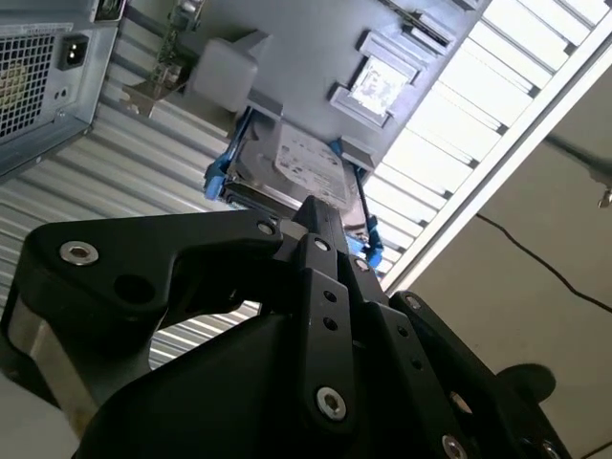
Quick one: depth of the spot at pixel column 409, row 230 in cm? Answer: approximately 41.4cm
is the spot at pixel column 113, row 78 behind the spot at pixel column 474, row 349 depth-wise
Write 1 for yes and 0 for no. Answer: 0
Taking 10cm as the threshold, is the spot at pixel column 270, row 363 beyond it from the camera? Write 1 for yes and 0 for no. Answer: 0
